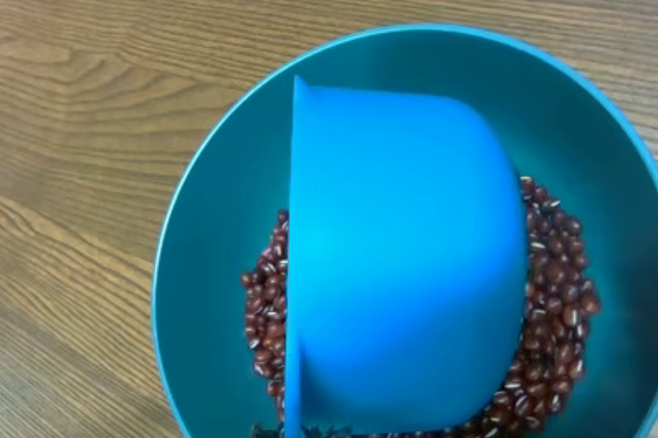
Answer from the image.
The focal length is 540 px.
Physically, the small blue scoop near <405, 248> is about 7.1 cm in length.
